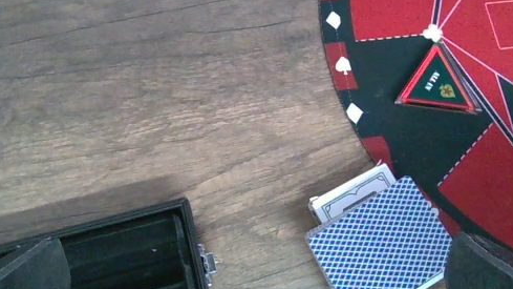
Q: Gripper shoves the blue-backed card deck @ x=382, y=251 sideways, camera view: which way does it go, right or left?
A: Right
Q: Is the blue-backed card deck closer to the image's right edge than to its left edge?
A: Yes
